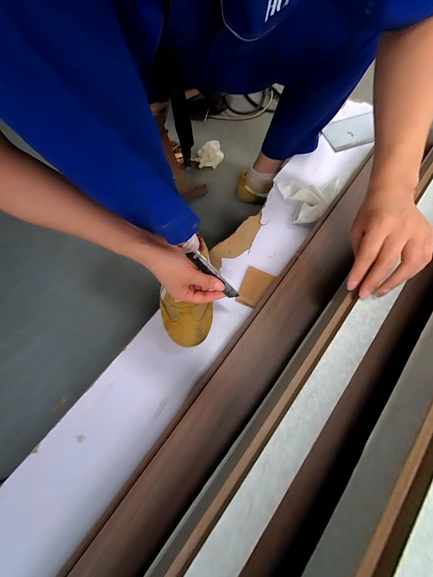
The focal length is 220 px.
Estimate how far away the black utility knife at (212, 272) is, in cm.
33.3
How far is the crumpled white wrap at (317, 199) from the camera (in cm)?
51.0
